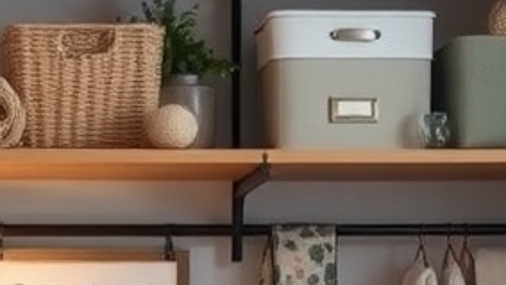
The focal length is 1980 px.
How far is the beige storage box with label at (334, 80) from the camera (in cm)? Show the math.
Edges: (258, 77), (431, 77)
Actual size ≈ 29.1 cm
Size in the image = 431 − 258 = 173 px
Distance = focal length × actual size / size in the image = 1980 × 29.1 / 173 = 333.1 cm
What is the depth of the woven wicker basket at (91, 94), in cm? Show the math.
Edges: (0, 70), (162, 70)
Actual size ≈ 27.0 cm
Size in the image = 162 − 0 = 162 px
Distance = focal length × actual size / size in the image = 1980 × 27.0 / 162 = 330.0 cm
